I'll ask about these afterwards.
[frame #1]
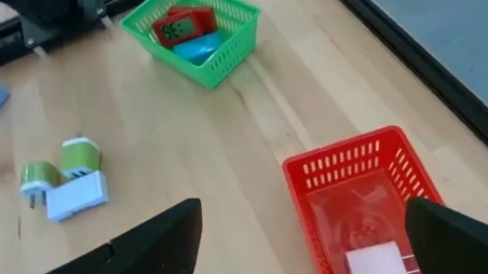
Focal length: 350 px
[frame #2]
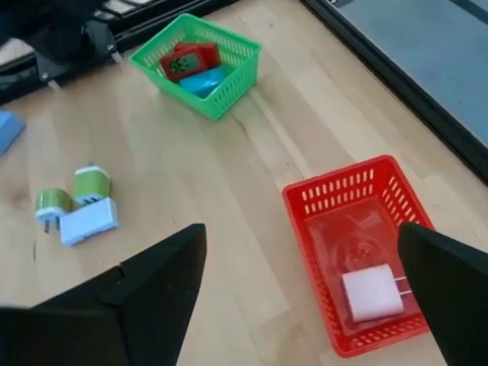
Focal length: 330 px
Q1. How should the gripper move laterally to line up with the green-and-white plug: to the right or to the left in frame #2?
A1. left

